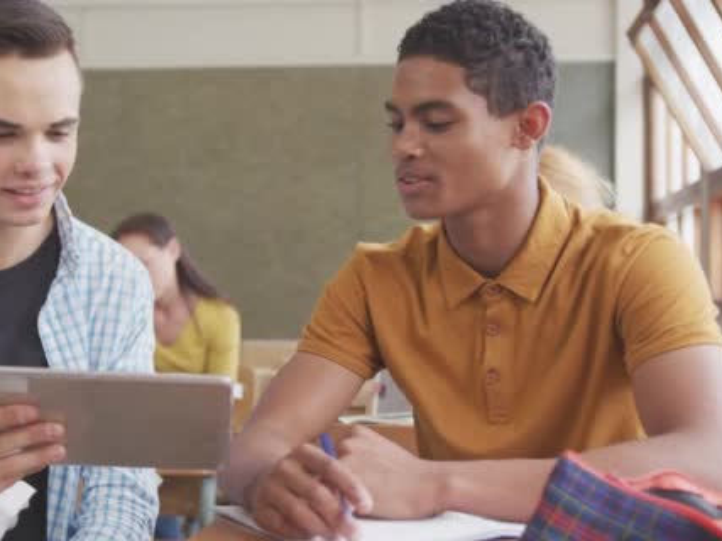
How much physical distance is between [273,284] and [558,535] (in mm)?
7968

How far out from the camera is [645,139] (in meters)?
8.49

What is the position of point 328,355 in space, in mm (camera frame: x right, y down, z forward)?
(-48, 126, 1661)

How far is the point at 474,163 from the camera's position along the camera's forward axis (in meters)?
1.60

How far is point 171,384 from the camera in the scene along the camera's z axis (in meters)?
1.06

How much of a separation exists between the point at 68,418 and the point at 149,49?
789 centimetres

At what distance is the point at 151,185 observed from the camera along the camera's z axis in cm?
866

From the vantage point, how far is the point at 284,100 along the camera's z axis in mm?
8592

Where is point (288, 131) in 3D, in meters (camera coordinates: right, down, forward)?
(-0.56, -1.07, 8.59)

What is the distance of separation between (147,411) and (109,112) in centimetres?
782

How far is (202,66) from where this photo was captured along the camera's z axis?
865cm

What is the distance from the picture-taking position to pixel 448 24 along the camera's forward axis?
1.62m

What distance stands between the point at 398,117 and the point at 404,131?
0.02 meters

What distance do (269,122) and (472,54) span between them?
7108 mm

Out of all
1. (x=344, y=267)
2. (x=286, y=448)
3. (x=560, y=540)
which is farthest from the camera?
(x=344, y=267)

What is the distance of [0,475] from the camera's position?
3.77 feet

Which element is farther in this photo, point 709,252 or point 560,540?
point 709,252

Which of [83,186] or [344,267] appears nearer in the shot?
[344,267]

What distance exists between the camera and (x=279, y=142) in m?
8.60

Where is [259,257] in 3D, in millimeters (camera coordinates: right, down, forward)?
(-776, -97, 8568)

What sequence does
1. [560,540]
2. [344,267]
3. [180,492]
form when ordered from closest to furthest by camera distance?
1. [560,540]
2. [344,267]
3. [180,492]

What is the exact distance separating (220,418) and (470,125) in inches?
26.2

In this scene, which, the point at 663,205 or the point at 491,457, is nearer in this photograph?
the point at 491,457
